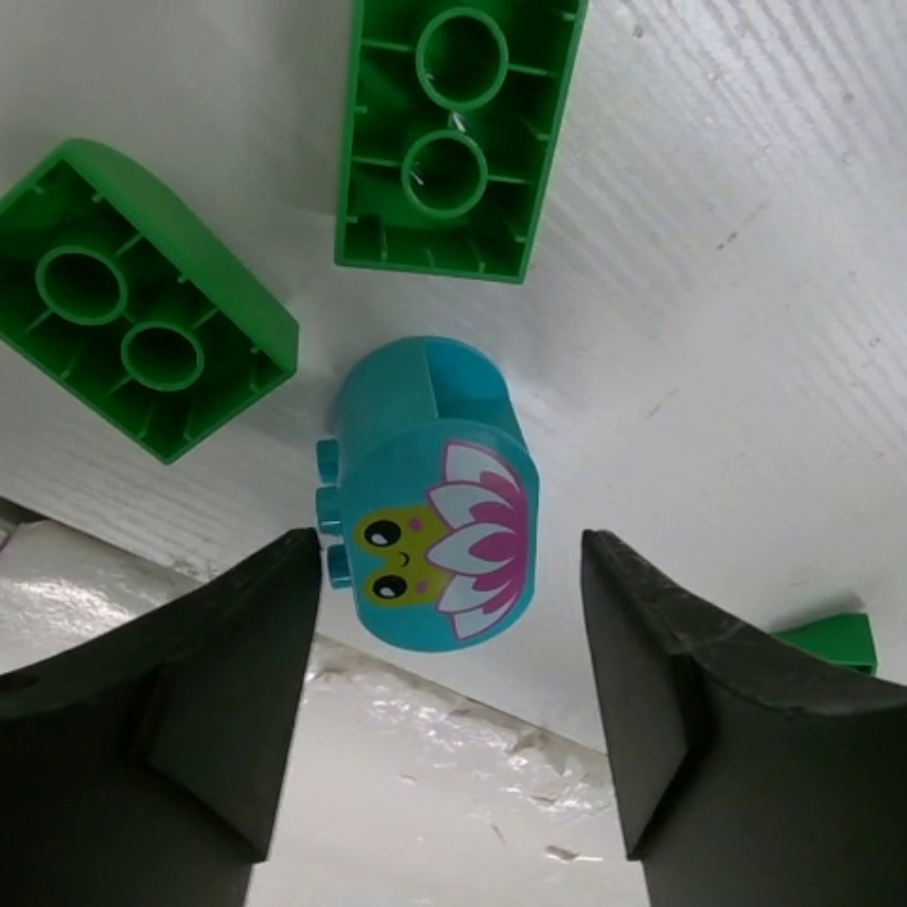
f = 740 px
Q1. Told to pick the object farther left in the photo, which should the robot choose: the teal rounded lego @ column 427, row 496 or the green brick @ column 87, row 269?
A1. The green brick

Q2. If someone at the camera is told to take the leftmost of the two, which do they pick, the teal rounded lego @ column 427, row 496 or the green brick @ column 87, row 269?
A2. The green brick

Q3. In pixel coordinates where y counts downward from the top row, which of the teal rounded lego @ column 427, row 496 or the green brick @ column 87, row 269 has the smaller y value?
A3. The green brick

